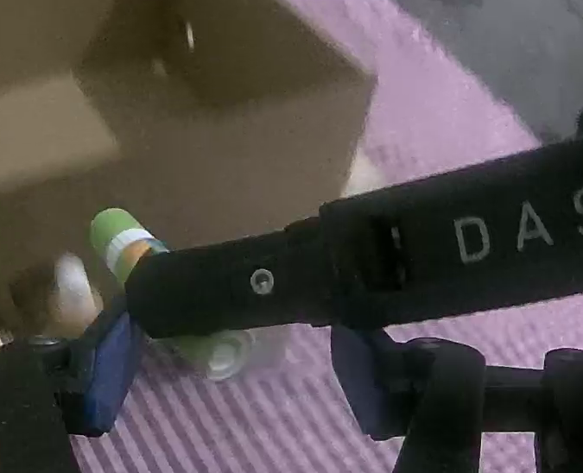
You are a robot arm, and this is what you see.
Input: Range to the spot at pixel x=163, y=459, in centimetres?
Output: about 27 cm
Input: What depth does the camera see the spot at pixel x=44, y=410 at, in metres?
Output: about 0.08 m
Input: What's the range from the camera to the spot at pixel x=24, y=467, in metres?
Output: about 0.07 m
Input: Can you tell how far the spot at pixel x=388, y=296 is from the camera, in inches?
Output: about 4 in
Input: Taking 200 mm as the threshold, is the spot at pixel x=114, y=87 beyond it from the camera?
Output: yes
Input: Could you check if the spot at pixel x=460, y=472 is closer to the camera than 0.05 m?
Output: no
